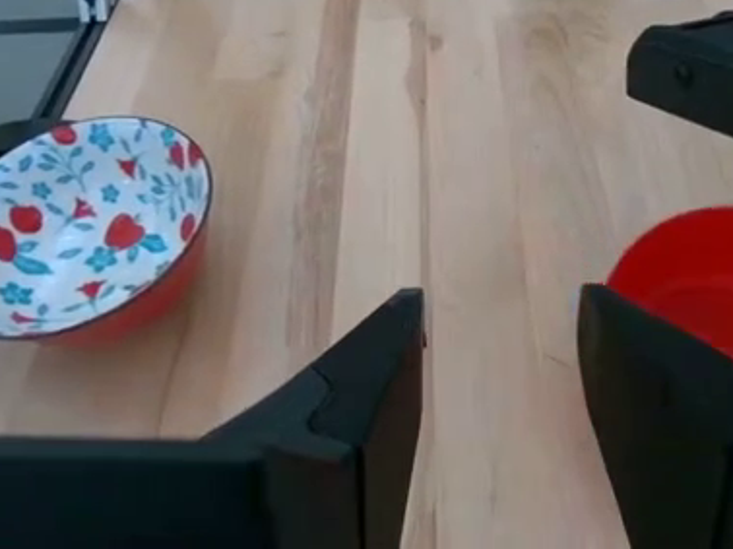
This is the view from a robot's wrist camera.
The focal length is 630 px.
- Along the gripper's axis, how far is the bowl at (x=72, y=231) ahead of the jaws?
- 19.3 centimetres
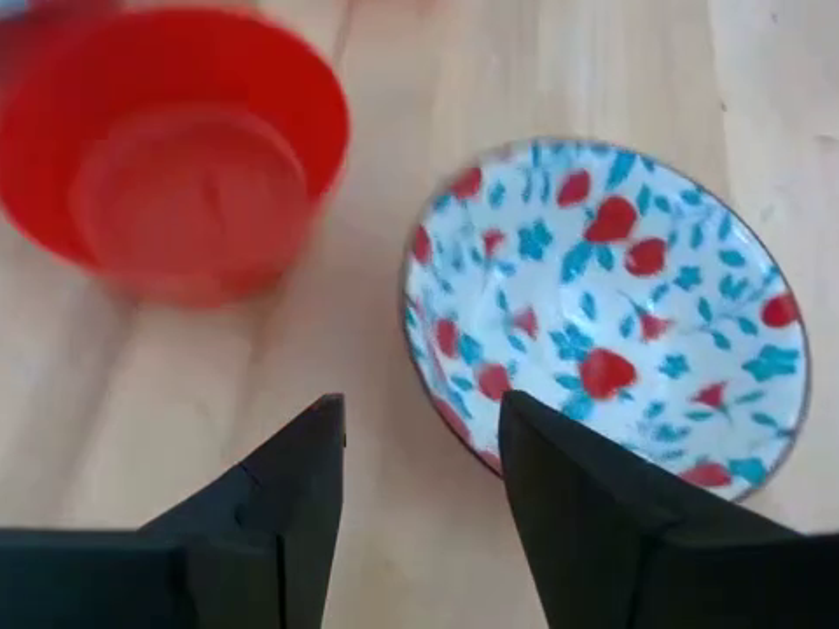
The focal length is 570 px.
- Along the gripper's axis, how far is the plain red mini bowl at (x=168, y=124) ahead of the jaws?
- 15.4 centimetres
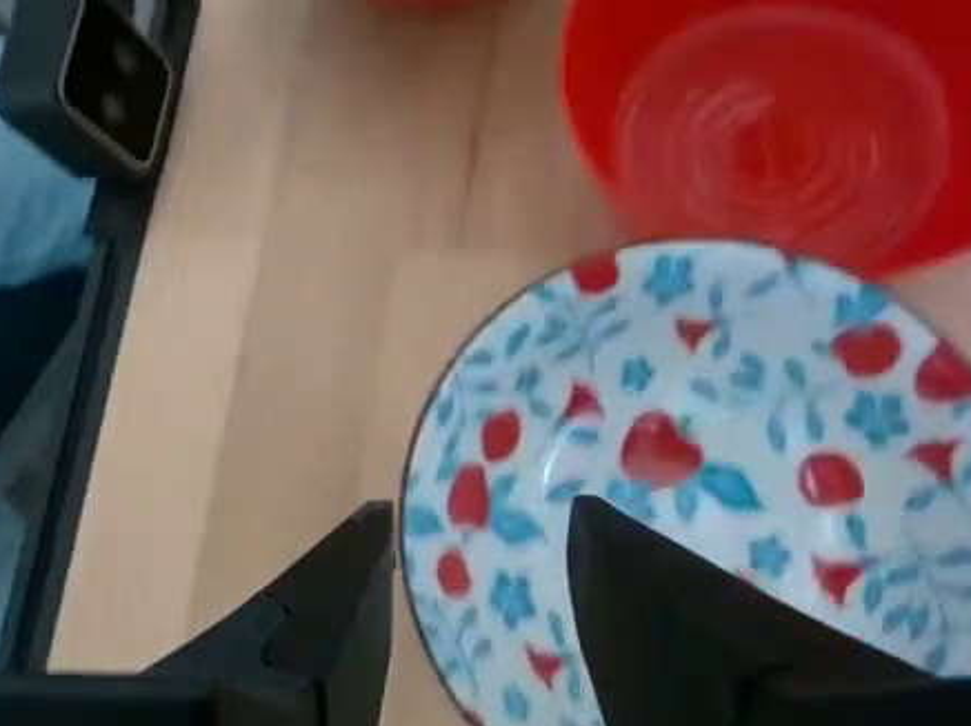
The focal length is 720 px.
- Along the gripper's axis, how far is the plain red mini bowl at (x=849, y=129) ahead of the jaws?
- 11.8 centimetres
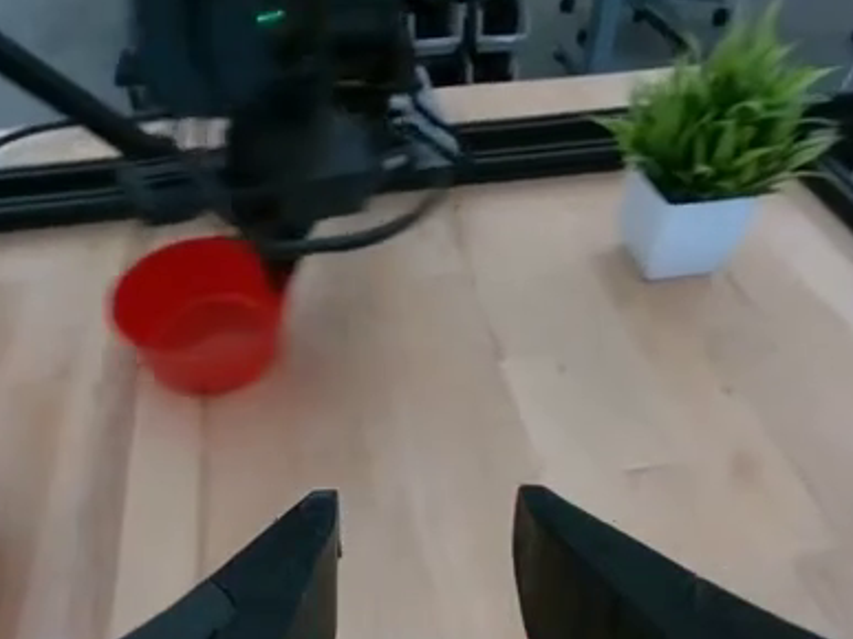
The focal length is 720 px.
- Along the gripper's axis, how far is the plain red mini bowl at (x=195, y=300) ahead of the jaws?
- 38.8 centimetres
